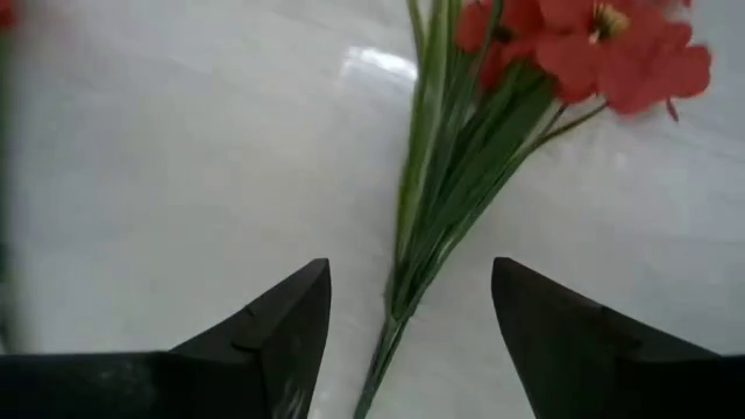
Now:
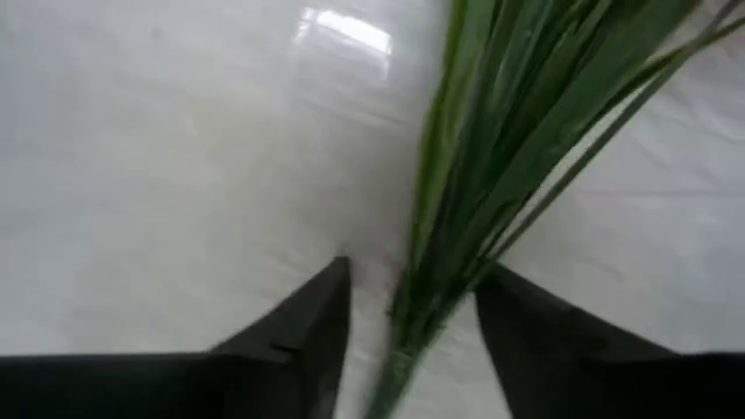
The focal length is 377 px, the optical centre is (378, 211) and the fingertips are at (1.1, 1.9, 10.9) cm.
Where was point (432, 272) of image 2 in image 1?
[408, 267]
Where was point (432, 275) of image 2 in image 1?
[408, 268]
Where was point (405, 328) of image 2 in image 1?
[392, 303]
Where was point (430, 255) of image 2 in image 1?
[407, 255]
